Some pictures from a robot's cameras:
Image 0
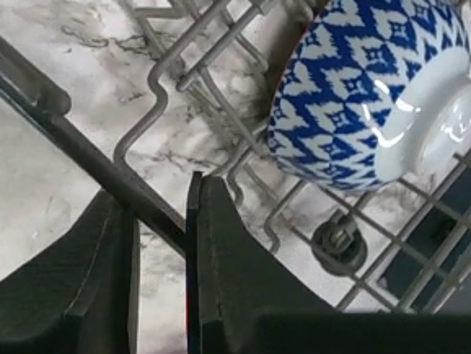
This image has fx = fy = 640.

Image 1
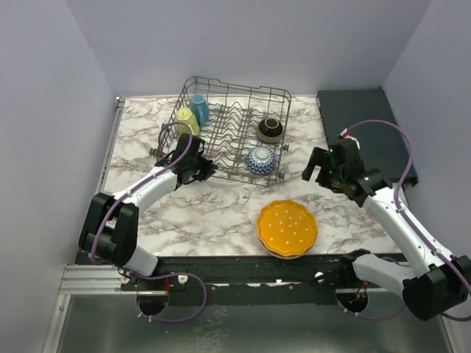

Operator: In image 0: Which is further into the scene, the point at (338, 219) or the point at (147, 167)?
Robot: the point at (338, 219)
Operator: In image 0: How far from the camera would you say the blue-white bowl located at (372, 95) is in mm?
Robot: 261 millimeters
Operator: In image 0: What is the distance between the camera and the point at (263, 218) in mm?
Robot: 365 millimeters
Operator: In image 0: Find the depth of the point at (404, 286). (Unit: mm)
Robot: 558 millimeters
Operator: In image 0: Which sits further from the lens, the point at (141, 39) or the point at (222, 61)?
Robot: the point at (222, 61)
